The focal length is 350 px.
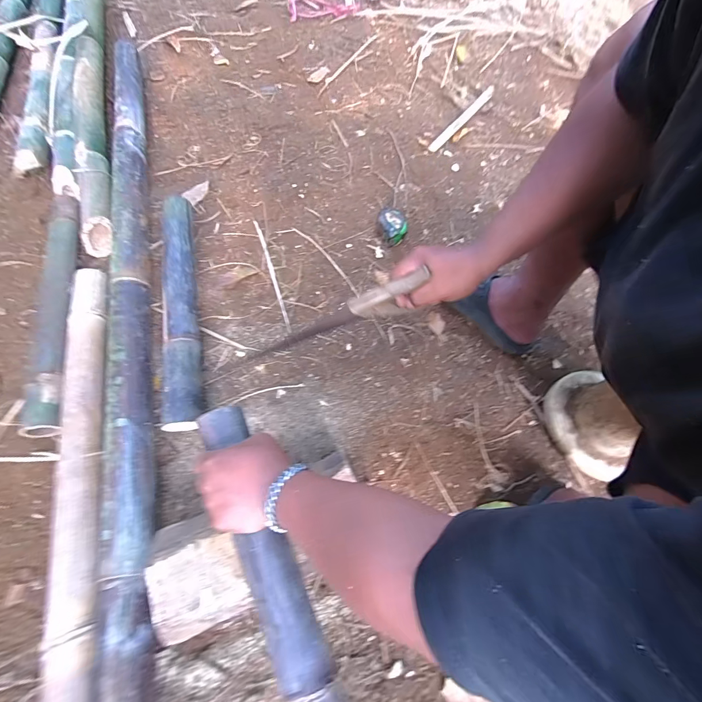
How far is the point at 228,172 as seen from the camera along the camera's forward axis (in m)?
0.911

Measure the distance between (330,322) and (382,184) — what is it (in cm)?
42.4

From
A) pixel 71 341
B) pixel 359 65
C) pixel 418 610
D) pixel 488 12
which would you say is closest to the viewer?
pixel 418 610

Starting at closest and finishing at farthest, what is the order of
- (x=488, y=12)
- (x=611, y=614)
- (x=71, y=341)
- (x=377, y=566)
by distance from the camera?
(x=611, y=614)
(x=377, y=566)
(x=71, y=341)
(x=488, y=12)

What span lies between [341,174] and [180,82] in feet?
2.120

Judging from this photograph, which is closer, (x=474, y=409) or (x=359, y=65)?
(x=474, y=409)

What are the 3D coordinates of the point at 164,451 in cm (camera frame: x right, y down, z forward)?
(-32.3, 17.4, 60.2)

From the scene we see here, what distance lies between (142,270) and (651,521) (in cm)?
81.7

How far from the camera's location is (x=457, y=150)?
0.975 m

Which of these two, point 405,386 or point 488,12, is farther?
point 488,12

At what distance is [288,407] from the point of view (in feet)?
2.116

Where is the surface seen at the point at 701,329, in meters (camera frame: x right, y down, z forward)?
(0.157, -0.010, 0.156)

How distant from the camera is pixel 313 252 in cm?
80.0

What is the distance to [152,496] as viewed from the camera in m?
0.524

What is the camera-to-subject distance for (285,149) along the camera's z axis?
37.86 inches

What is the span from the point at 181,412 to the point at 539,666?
0.553 m

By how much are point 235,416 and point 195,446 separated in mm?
216

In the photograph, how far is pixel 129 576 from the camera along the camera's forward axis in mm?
457

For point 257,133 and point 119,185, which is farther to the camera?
point 257,133

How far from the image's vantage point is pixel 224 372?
0.666m

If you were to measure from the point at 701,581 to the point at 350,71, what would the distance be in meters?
1.416

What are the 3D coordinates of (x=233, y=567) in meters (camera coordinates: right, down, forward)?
(-0.147, 0.272, 0.437)

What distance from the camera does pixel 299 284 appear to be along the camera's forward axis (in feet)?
2.502
